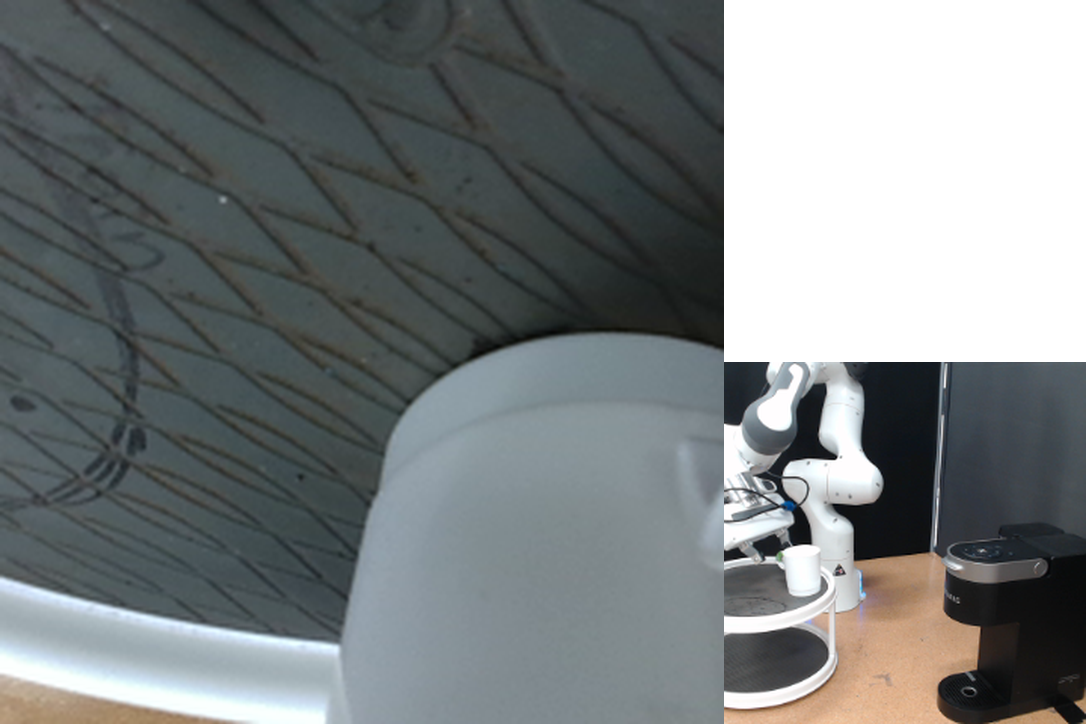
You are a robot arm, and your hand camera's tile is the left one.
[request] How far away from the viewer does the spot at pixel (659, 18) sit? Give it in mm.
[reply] 92 mm from the camera.
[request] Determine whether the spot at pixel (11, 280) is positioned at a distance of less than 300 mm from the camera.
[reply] Yes
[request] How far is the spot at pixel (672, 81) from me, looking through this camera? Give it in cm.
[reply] About 9.7 cm from the camera.
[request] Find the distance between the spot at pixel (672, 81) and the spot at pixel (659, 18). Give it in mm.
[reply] Straight line: 7 mm.
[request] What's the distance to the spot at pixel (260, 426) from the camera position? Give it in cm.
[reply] Its depth is about 14.6 cm.
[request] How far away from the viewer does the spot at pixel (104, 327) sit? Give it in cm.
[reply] I'd say 13.4 cm.
